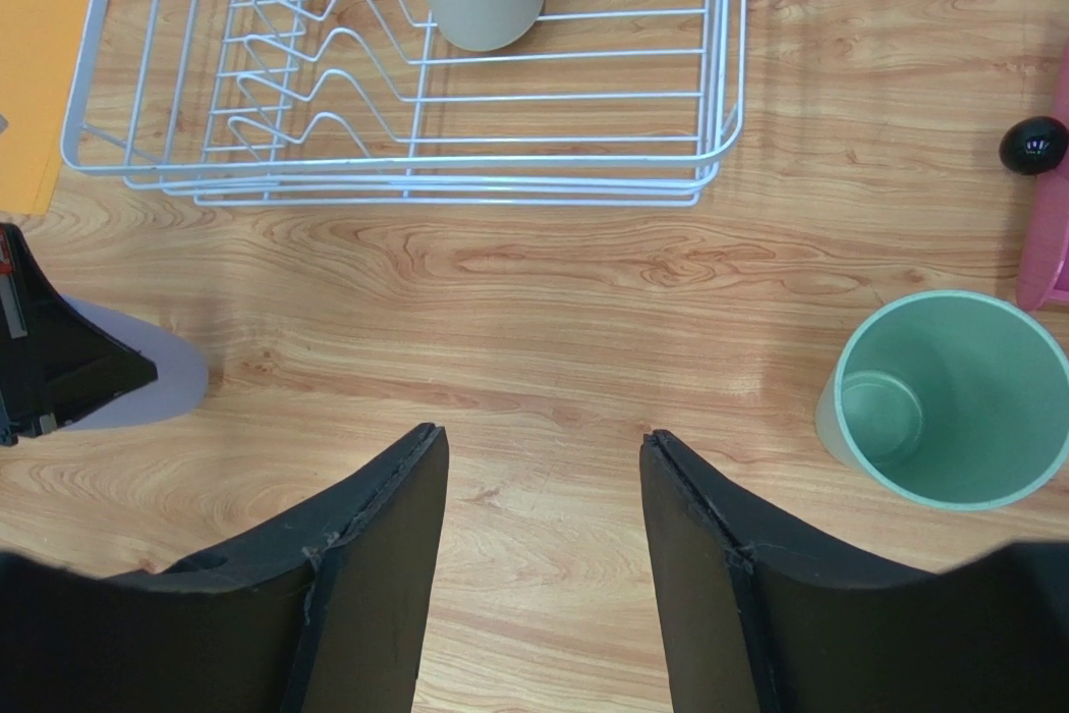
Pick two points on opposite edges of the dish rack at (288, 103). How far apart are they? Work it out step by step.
Actual size ≈ 42.9 cm
Opposite edges: (69, 102), (743, 102)
Size in the image = 743 − 69 = 674 px
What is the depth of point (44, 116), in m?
0.563
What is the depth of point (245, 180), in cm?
46.7
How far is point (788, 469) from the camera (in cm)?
38.7
